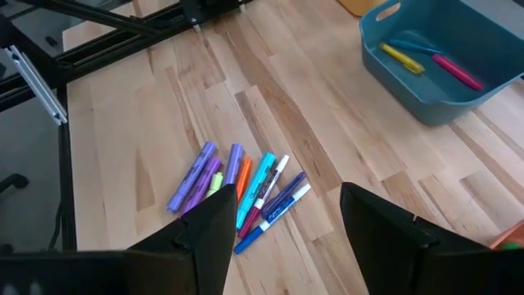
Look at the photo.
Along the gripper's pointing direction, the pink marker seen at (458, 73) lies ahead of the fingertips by 333 millimetres.
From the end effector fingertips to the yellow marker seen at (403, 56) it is 433 millimetres.
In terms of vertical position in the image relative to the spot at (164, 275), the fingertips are further up.
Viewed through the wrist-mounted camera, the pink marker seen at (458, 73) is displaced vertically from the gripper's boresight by 21 millimetres up.
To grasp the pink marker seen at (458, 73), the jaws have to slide right.
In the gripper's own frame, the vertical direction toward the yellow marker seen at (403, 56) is up.
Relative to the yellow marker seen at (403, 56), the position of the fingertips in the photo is lower.
